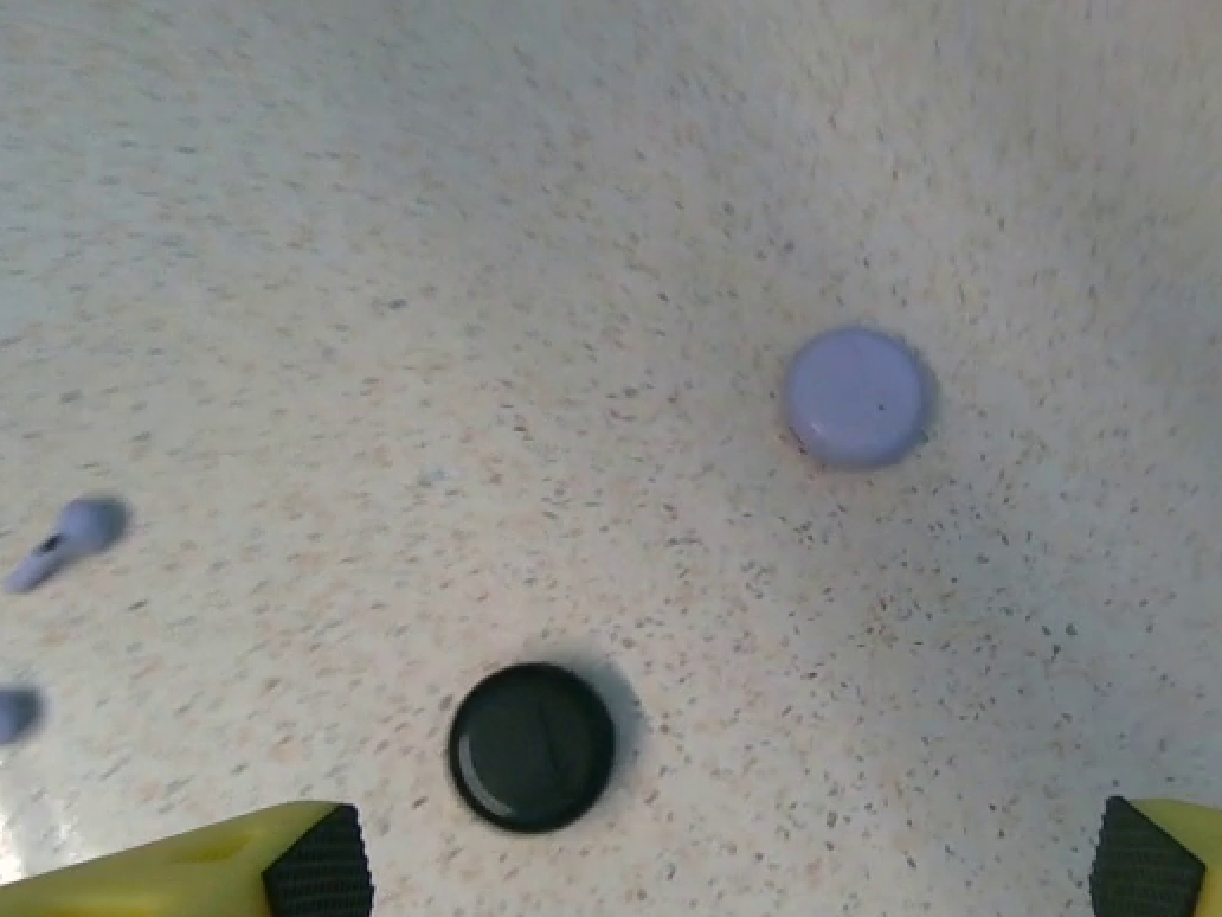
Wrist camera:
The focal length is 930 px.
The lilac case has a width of 55mm.
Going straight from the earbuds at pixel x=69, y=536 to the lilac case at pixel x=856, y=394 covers 250mm.
